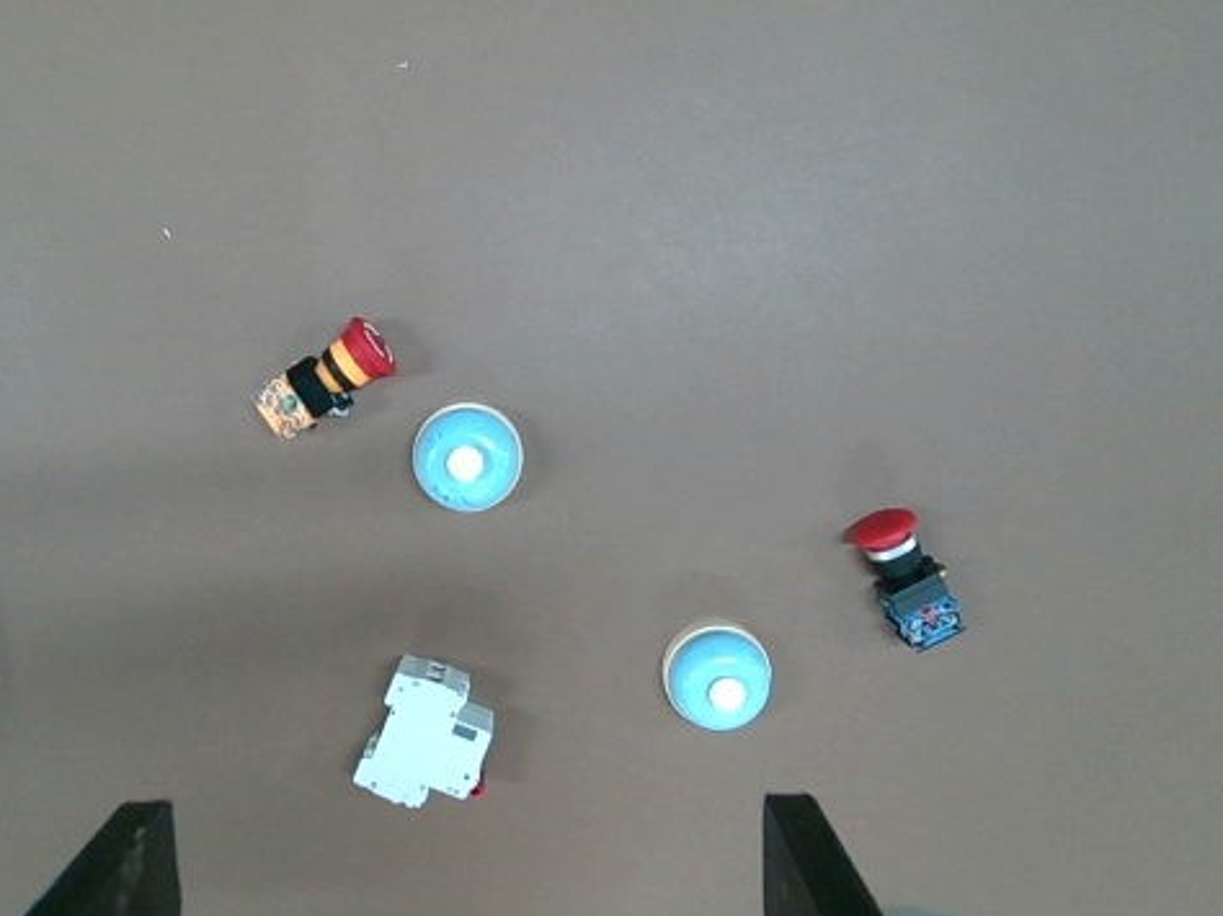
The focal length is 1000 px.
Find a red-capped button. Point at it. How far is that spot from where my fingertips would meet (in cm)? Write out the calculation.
Where the fingertips would meet: pixel (469, 816), depth ~ 16.4 cm
Red-capped button: pixel (886, 527), depth ~ 56.9 cm
Ahead = object depth - fingertip depth = 56.9 - 16.4 = 40.5 cm
Right of the fingertips ~ 21.1 cm
Down from the fingertips ~ -1.7 cm
Distance = sqrt(ahead**2 + right**2 + down**2) = sqrt(40.5**2 + 21.1**2 + (-1.7)**2) = 45.7 cm
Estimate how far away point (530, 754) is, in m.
0.615
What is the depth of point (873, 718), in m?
0.610
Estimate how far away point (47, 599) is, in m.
0.605
